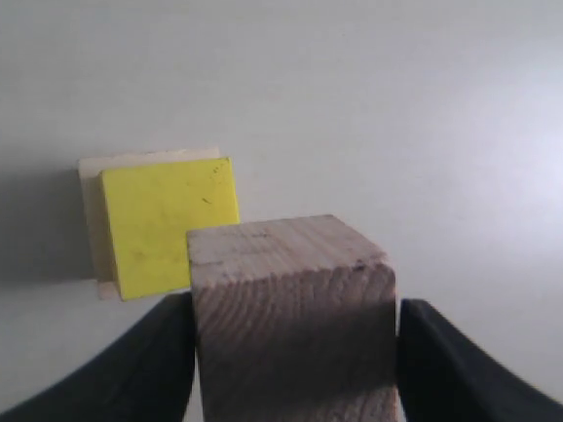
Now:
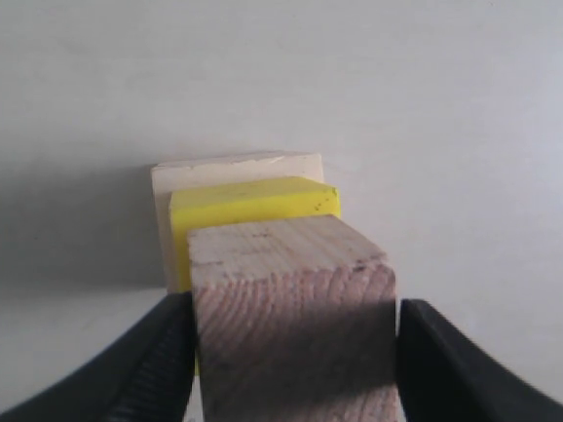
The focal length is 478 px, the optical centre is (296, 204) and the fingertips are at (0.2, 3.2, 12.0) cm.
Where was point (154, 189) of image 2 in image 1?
[81, 182]
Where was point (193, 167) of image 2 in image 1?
[113, 157]
